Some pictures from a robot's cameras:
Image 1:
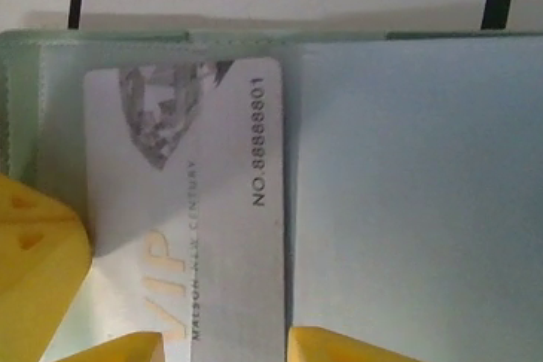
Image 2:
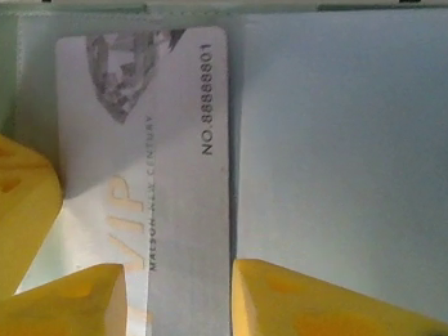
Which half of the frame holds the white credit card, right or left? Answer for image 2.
left

